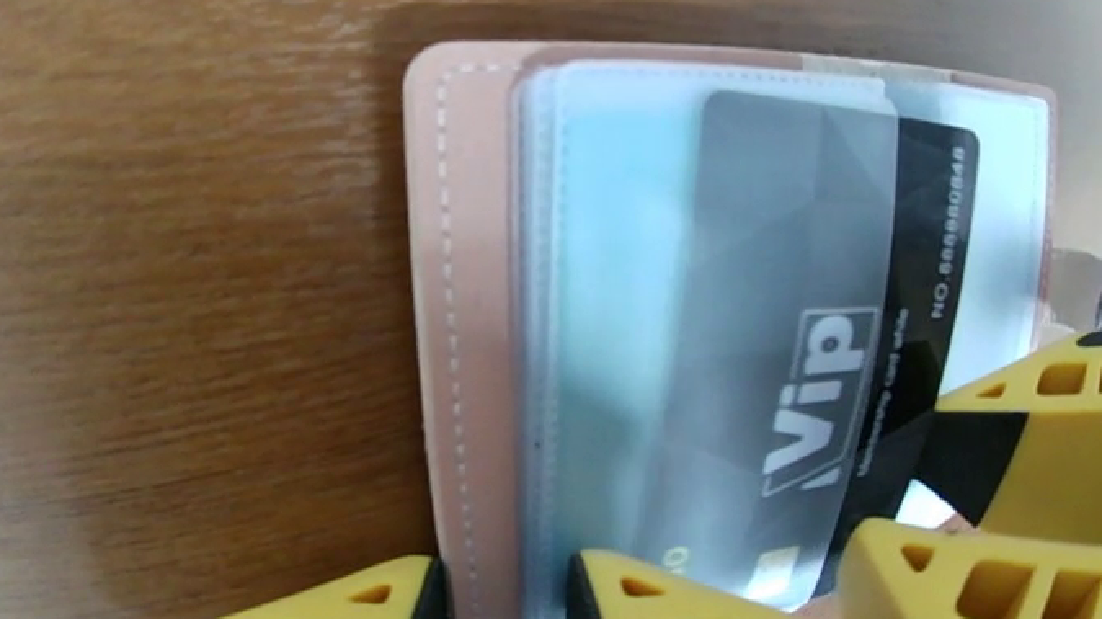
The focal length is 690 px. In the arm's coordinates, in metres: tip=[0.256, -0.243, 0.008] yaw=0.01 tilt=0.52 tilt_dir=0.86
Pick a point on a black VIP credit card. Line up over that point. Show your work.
Black VIP credit card: pixel (831, 213)
Where the gripper would land: (532, 566)
Error right in the image: about 0.039 m
Error up in the image: about 0.051 m
Image right, in the arm's axes = (cos(yaw), sin(yaw)) = (cos(0.01), sin(0.01)) = (1.000, 0.010)
Image up, in the arm's axes = (-sin(yaw), cos(yaw)) = (-0.010, 1.000)
Move = error right * image right + error up * image up = 0.039 * (1.000, 0.010) + 0.051 * (-0.010, 1.000) = (0.038, 0.051) m
New position = tip + move = (0.256, -0.243) + (0.038, 0.051) = (0.294, -0.192) m
Length of the move = sqrt(0.038^2 + 0.051^2) = 0.064 m
Lined up already (within 0.02 m)? 0.064 >= 0.02, so no
